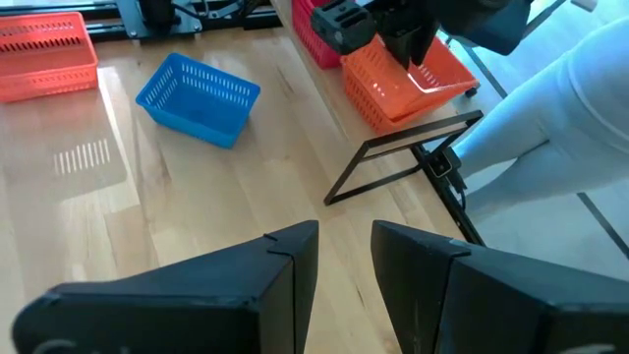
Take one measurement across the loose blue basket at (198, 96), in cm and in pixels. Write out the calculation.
Real size ≈ 12.0 cm
Edges: (183, 132), (209, 66)
Apparent size = sqrt((209 - 183)^2 + (132 - 66)^2) = 71 px
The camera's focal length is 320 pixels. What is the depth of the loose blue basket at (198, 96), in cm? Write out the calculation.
Distance from the camera = focal length * real size / apparent size = 320 * 12.0 / 71 = 54.1 cm
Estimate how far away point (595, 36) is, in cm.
62.4
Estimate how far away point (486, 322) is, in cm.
4.9
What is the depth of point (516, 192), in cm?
87.9
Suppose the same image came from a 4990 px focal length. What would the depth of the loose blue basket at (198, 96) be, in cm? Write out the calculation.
Distance from the camera = focal length * real size / apparent size = 4990 * 12.0 / 71 = 843.4 cm
